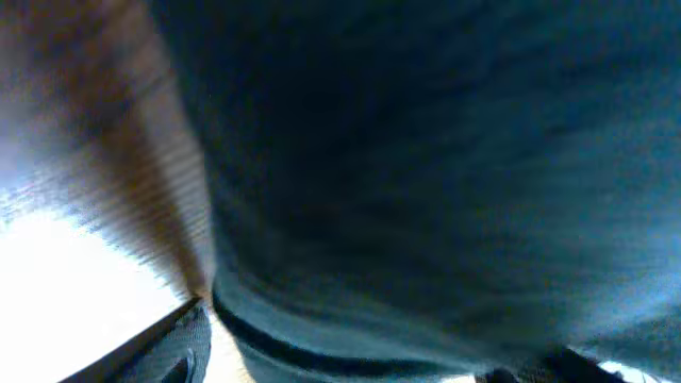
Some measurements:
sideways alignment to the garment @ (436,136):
21 millimeters to the right
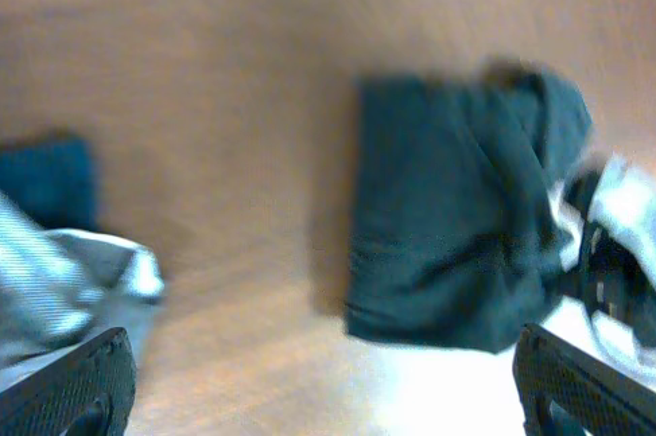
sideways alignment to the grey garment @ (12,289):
202 millimeters to the left
